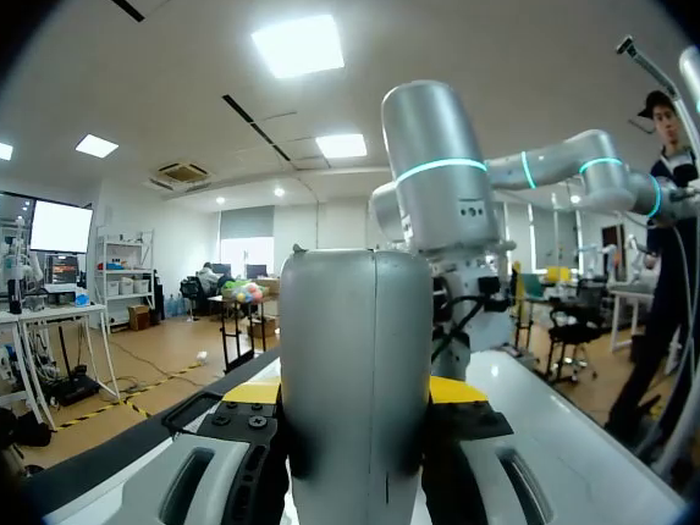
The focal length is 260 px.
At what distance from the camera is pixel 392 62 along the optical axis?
5.280ft

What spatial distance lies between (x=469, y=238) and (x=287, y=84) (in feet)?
7.806

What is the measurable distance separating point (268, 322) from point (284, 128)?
102.39 inches

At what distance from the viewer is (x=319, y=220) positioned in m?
5.033

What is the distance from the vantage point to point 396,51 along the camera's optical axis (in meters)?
1.474

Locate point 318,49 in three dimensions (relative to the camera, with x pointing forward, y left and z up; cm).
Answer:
(139.0, 24.6, 154.2)

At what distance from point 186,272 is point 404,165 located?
18.860ft

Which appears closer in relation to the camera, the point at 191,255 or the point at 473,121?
the point at 473,121

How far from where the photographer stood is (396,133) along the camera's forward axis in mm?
233

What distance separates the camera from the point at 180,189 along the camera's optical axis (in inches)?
161.51

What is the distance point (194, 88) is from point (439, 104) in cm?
246.2

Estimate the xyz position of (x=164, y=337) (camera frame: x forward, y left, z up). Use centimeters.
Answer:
(295.0, 272.0, -107.2)

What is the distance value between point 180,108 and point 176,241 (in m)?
3.458

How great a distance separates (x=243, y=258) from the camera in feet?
16.909

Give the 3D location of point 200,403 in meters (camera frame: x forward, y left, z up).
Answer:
(0.200, 0.152, -0.140)

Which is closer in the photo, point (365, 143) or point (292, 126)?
point (292, 126)

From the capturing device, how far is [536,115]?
6.231 ft

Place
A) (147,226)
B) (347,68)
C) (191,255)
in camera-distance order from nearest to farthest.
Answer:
(347,68)
(147,226)
(191,255)

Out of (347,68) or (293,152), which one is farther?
(293,152)

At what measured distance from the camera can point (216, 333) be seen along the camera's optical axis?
3510mm

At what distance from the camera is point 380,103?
222.9 cm

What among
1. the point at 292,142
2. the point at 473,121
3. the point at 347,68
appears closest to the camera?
the point at 347,68

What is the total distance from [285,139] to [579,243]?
18.709 ft
